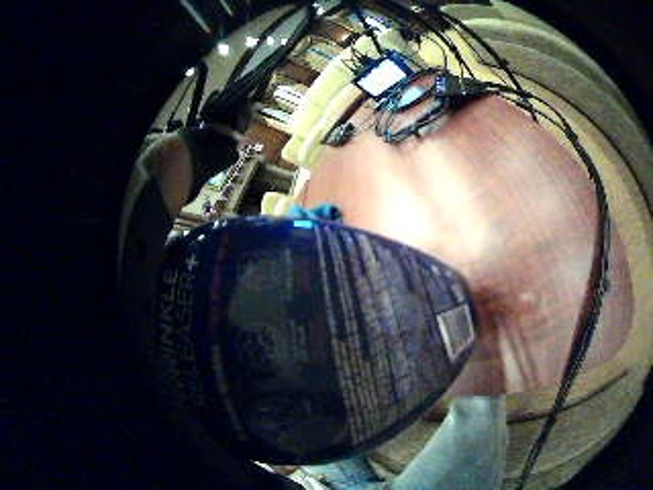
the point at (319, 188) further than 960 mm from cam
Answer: no
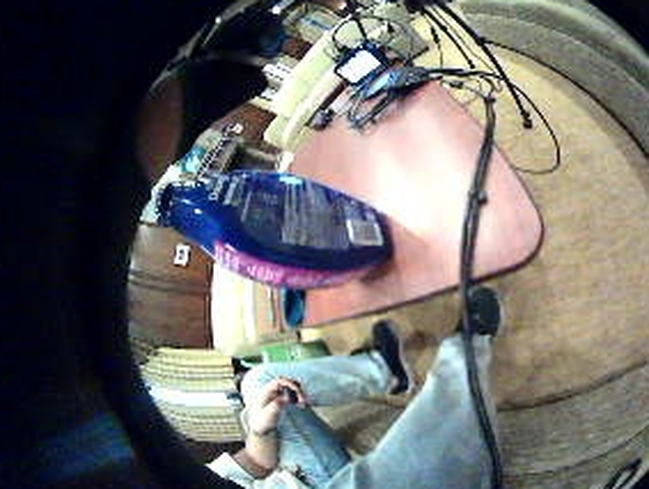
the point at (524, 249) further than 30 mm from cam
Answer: yes
